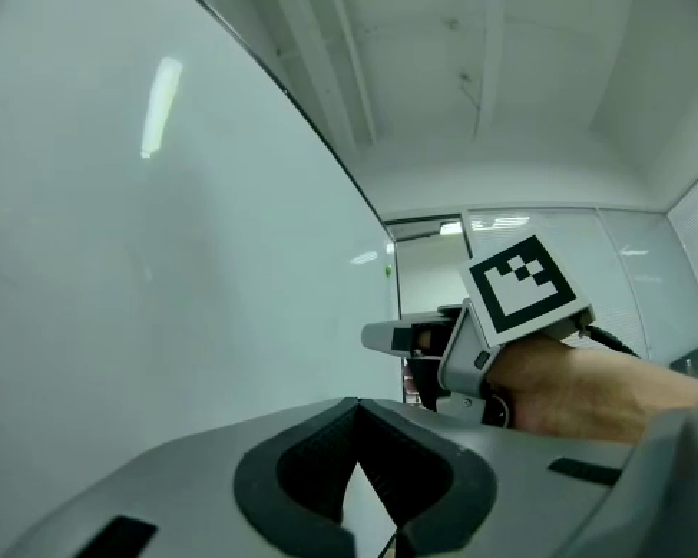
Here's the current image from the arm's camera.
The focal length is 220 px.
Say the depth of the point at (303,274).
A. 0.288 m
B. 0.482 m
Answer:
A.
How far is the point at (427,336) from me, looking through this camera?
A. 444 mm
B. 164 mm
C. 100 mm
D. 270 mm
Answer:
B.
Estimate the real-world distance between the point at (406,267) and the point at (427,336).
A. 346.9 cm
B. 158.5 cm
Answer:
A.
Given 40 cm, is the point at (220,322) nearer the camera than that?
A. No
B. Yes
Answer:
B.
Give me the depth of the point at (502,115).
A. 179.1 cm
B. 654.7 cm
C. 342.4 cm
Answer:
A.
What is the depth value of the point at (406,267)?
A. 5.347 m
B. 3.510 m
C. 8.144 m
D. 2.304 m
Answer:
B.
